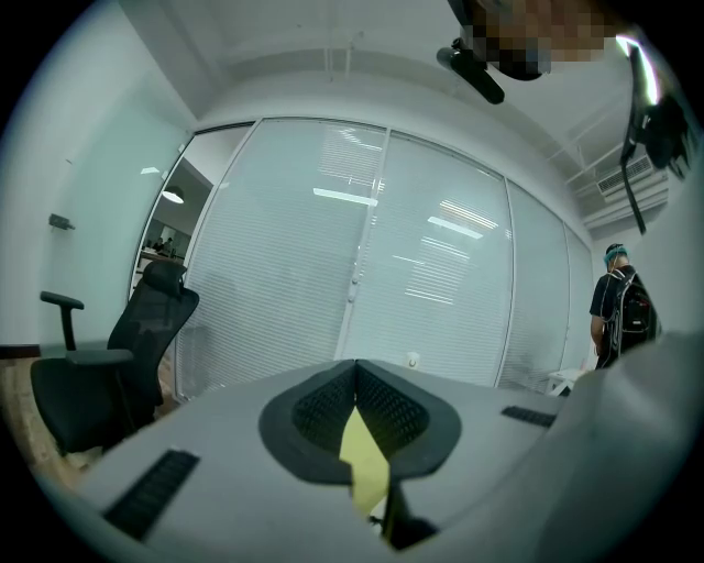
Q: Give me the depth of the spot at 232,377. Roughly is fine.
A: Looks like 74 cm.
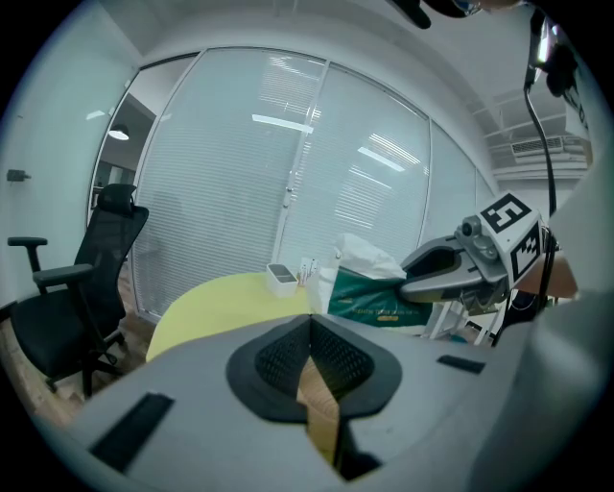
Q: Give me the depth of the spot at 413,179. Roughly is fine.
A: Looks like 91 cm.
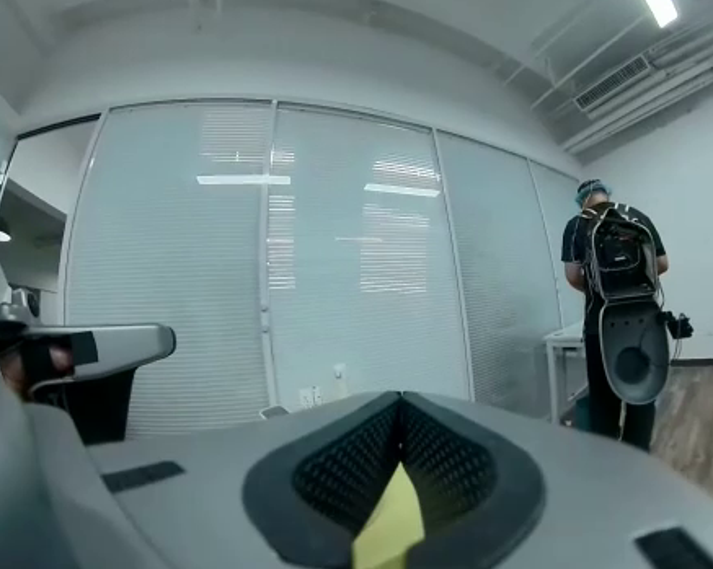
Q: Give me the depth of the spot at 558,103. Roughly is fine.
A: Looks like 179 cm.
